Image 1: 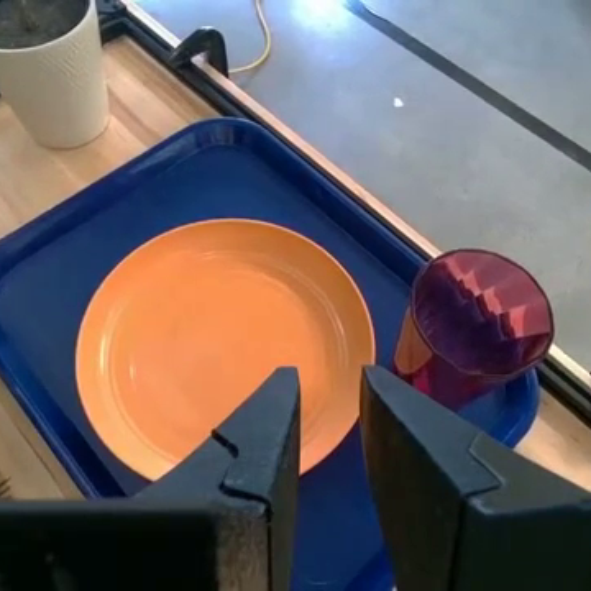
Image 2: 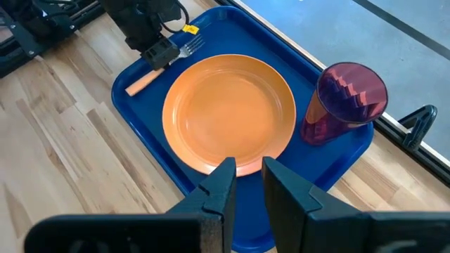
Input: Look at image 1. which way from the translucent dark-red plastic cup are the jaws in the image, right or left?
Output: Left
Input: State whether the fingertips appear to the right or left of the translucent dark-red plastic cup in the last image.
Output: Left
